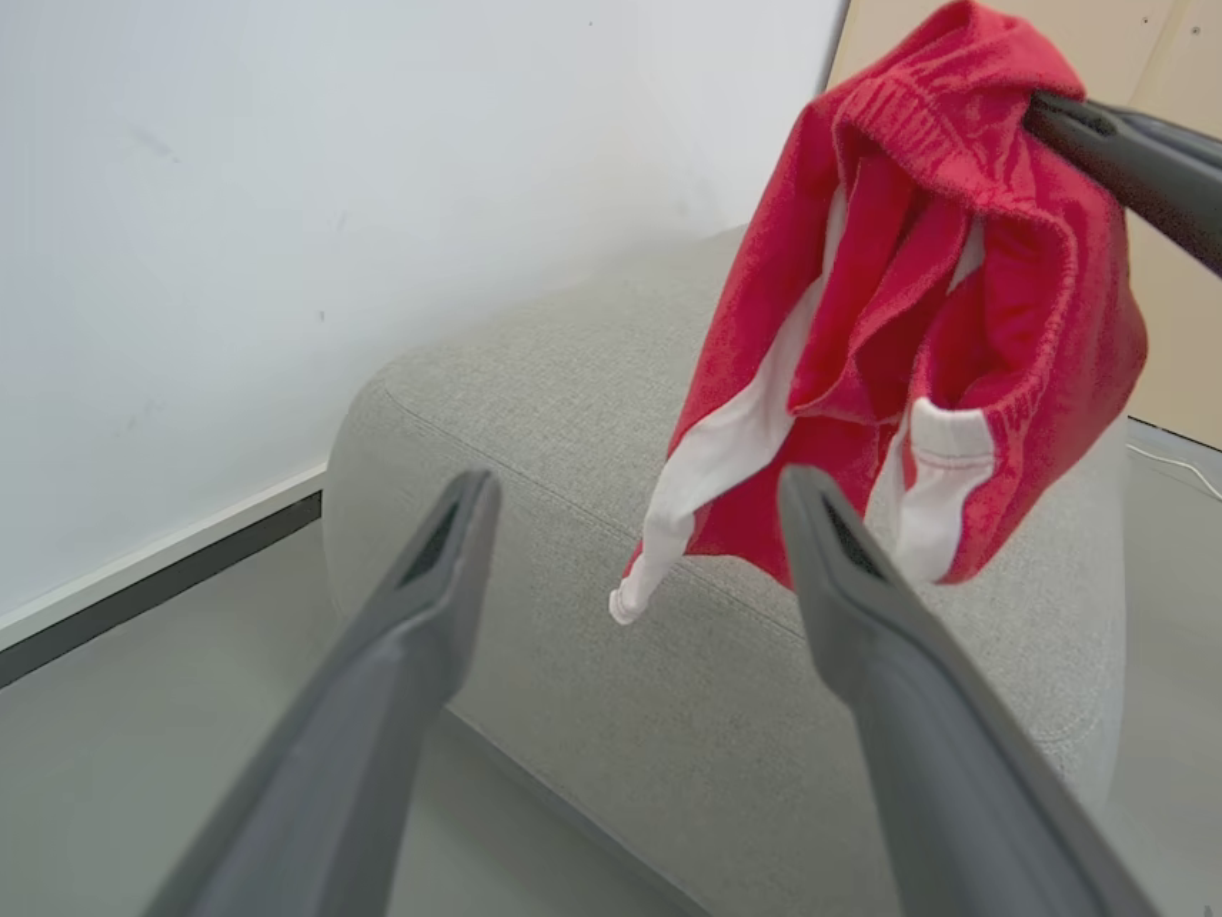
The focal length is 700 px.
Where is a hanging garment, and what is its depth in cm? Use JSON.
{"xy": [935, 290], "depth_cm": 19.6}
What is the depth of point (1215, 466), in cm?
142.3
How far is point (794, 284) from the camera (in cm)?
23.0
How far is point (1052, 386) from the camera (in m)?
0.189
